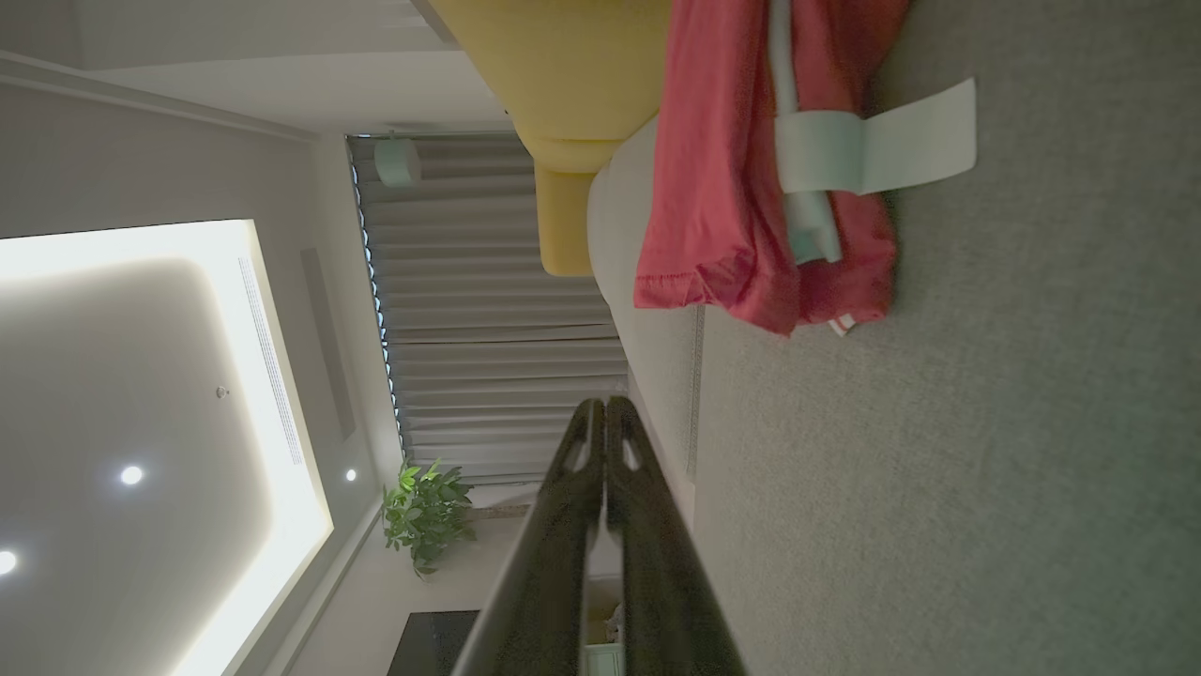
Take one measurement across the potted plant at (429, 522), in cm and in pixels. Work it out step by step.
Actual span: about 73.6 cm
Endpoints: (426, 470), (432, 571)
Span in the image = sqrt((432 - 426)^2 + (571 - 470)^2) = 101 px
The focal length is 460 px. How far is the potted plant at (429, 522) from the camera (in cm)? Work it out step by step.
Distance from the camera = focal length * actual span / span in the image = 460 * 73.6 / 101 = 335.2 cm
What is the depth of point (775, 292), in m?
0.158
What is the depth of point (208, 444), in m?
2.435
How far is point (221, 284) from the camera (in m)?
2.525
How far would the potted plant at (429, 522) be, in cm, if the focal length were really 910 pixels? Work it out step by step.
Distance from the camera = focal length * actual span / span in the image = 910 * 73.6 / 101 = 663.1 cm
